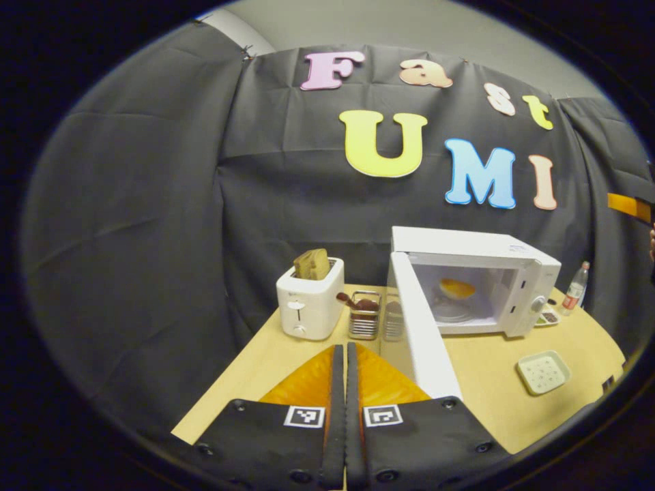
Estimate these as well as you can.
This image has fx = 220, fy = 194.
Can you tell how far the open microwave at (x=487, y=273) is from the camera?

That's 54.3 centimeters.

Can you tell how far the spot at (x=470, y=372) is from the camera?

That's 32.8 centimeters.

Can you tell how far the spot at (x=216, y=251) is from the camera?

That's 78.9 centimeters.

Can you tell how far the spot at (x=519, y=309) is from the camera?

That's 37.5 centimeters.

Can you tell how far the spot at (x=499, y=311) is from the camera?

That's 43.2 centimeters.

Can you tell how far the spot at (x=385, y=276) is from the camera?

That's 81.8 centimeters.

